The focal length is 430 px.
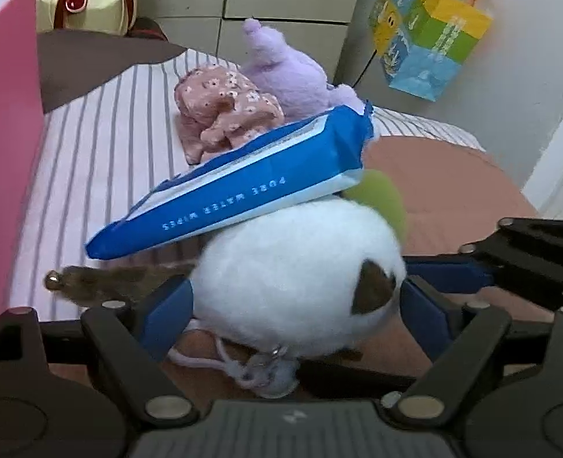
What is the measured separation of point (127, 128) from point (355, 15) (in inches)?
37.90

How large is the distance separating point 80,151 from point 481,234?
0.275m

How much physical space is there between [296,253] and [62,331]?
3.28 inches

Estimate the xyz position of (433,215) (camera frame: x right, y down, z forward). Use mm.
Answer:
(104, -8, 284)

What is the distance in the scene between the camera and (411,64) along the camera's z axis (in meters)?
0.661

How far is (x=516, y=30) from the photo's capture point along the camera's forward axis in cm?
56.0

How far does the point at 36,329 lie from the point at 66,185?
16.6 cm

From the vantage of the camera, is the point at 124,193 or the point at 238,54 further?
the point at 238,54

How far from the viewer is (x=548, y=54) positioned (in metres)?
0.516

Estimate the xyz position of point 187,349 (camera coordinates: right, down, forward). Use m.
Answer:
(-0.040, 0.052, 0.177)

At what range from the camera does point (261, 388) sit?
0.545 ft

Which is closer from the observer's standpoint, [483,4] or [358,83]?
[483,4]

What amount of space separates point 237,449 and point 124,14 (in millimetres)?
728

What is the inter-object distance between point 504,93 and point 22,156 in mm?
673

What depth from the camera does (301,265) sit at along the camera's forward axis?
148mm

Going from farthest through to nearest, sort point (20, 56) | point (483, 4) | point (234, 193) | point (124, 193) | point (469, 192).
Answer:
1. point (483, 4)
2. point (469, 192)
3. point (124, 193)
4. point (20, 56)
5. point (234, 193)

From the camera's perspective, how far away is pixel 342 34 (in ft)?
3.401

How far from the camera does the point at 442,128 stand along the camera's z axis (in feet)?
1.295

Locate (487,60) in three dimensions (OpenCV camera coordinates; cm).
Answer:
(34.9, -27.8, 63.0)

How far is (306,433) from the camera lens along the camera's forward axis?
0.186 feet

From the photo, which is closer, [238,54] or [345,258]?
[345,258]

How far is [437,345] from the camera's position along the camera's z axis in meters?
0.107

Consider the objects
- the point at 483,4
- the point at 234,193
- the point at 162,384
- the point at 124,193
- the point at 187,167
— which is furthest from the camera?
the point at 483,4
